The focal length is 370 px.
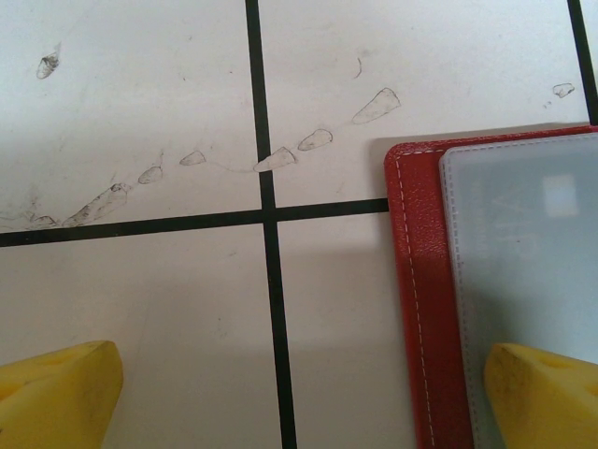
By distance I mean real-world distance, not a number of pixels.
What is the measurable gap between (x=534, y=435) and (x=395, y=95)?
0.09 meters

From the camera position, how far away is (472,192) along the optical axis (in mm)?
100

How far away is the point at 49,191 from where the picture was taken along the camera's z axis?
0.11 m

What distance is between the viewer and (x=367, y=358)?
102 millimetres

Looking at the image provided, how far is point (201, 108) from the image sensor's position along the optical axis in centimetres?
10.9

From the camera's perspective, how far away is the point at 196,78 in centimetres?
11.0

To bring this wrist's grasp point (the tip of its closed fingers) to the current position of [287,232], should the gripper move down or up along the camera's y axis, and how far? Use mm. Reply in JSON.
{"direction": "up", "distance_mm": 33}

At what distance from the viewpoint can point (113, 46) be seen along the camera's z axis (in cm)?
11.1

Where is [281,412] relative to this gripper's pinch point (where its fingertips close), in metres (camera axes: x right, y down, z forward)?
(-0.006, 0.016, 0.006)

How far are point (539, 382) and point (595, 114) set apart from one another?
84 mm

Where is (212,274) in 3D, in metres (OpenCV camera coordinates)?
(-0.024, 0.013, 0.104)

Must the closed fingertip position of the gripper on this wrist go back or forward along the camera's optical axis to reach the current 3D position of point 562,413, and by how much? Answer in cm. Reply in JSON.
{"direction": "back", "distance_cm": 2.6}

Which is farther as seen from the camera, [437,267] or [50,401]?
[437,267]

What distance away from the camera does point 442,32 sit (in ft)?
0.37

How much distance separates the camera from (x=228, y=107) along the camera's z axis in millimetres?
109

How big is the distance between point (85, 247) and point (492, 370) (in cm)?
11.3

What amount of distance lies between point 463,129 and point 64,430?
0.12 meters

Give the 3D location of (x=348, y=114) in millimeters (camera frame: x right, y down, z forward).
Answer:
(15, -33, 109)

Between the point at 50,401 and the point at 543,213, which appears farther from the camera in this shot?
the point at 543,213

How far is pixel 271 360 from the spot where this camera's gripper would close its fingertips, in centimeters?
1.2

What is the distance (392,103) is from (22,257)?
116 mm

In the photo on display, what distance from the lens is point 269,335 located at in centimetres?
10.2

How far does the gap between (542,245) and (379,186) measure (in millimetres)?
46

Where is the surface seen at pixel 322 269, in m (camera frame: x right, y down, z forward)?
(0.007, 0.012, 0.104)
